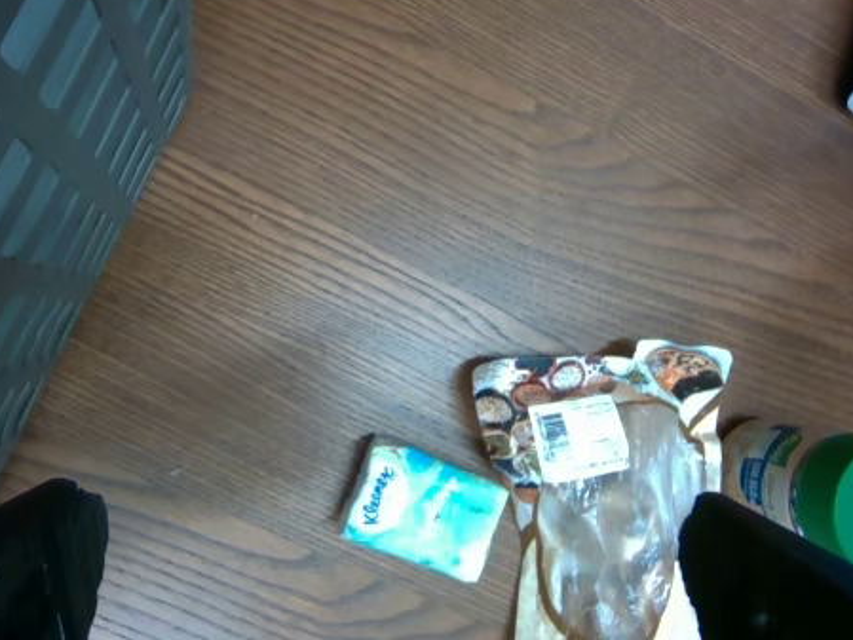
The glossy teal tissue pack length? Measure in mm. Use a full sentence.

Judging from the image, the glossy teal tissue pack is about 75mm long.

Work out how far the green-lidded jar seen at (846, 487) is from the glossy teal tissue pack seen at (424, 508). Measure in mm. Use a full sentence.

The estimated distance from the glossy teal tissue pack seen at (424, 508) to the green-lidded jar seen at (846, 487) is 200mm.

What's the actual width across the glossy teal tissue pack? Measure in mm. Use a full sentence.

The width across the glossy teal tissue pack works out to 52mm.

